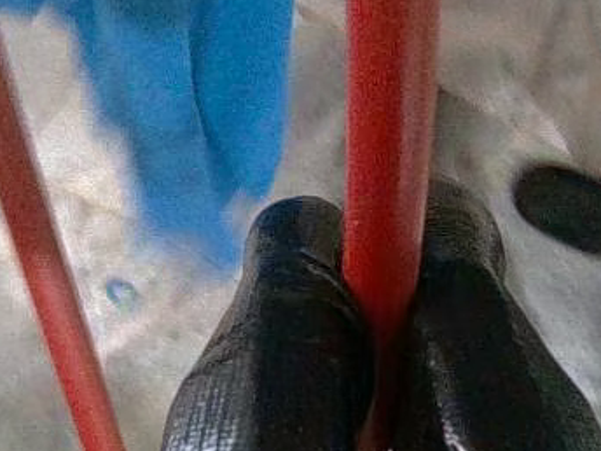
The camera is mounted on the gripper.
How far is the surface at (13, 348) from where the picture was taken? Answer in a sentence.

From the lens, the surface at (13, 348) is about 0.703 meters away.

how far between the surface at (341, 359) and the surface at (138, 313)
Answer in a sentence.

The actual distance between the surface at (341, 359) and the surface at (138, 313) is close to 0.655 meters.

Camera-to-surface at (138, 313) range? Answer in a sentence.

The surface at (138, 313) is at a depth of 0.694 meters.

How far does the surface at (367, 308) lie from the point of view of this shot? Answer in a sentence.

The depth of the surface at (367, 308) is 0.073 meters.

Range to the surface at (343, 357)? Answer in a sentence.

The estimated depth of the surface at (343, 357) from the camera is 0.064 meters.

